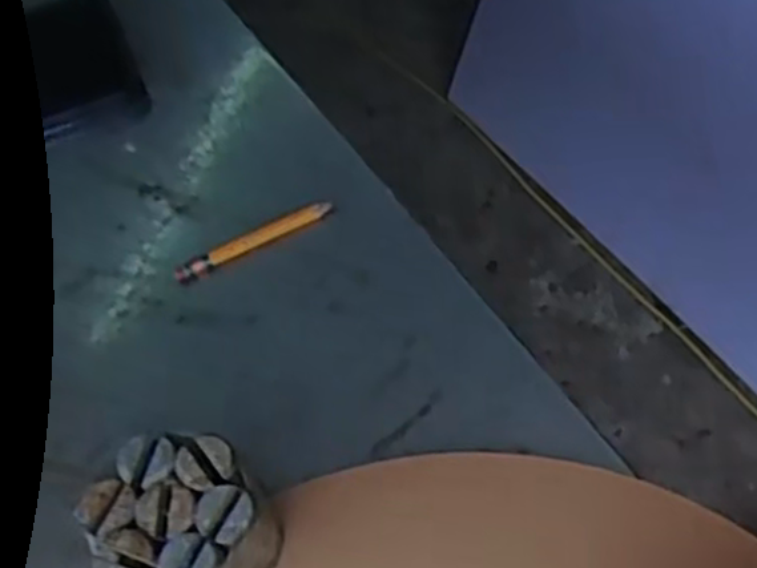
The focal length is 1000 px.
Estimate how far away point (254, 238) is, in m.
0.519
